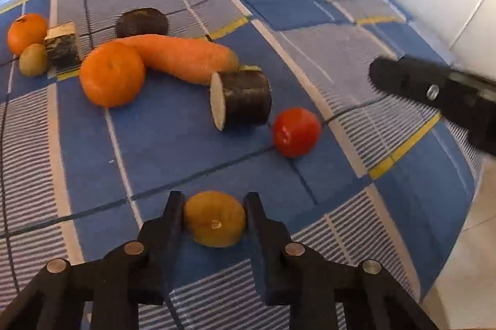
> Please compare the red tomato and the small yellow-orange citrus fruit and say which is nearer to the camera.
The small yellow-orange citrus fruit
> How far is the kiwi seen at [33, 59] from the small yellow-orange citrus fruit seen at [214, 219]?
16.9 centimeters
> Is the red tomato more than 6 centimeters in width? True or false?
False
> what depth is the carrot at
16.1 centimeters
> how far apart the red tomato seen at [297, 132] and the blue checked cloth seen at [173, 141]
7.1 centimeters
